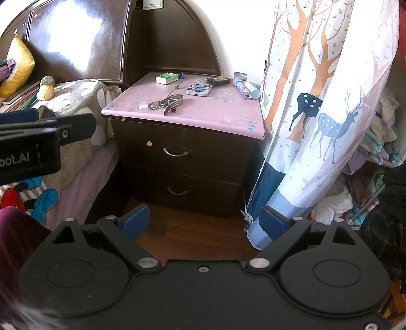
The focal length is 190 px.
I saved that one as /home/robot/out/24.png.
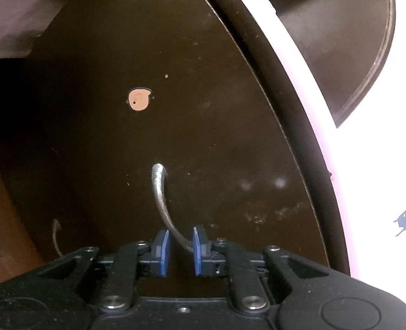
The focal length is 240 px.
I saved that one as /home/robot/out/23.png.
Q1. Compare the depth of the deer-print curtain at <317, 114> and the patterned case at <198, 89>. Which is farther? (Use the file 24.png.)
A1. The patterned case

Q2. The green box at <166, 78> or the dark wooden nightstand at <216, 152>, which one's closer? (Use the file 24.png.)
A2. The dark wooden nightstand

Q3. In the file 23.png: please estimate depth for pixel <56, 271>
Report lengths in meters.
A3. 0.066 m

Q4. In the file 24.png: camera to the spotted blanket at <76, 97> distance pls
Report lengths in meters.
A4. 0.512 m

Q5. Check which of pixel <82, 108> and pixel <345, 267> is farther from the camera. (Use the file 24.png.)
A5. Pixel <82, 108>

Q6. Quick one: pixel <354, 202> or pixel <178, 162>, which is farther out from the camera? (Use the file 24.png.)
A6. Pixel <354, 202>

